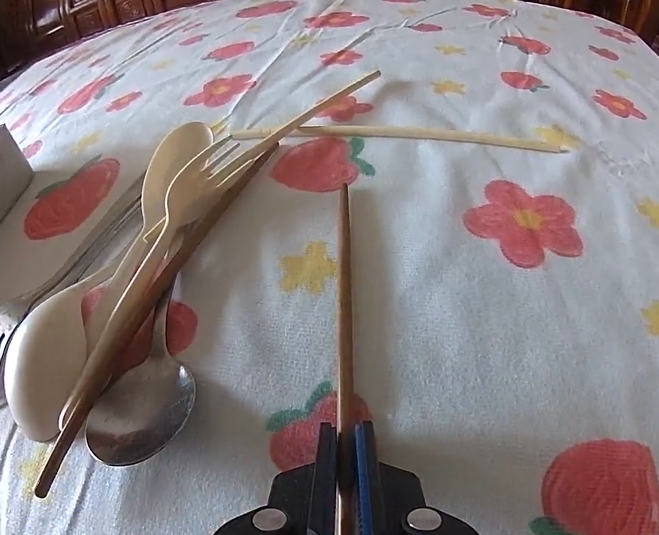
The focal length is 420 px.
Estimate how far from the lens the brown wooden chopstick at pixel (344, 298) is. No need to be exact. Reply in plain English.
Looks like 0.16 metres.
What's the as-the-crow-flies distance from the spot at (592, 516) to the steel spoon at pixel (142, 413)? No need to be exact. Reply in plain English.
Best guess: 0.15 metres.
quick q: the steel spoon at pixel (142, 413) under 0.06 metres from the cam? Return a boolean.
false
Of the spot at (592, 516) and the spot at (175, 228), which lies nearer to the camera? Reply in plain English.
That's the spot at (592, 516).
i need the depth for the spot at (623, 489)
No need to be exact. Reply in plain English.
I'd estimate 0.10 metres.
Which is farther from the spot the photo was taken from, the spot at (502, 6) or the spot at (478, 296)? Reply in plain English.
That's the spot at (502, 6).
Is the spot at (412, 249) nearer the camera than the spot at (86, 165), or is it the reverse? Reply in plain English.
It looks like the spot at (412, 249) is nearer.
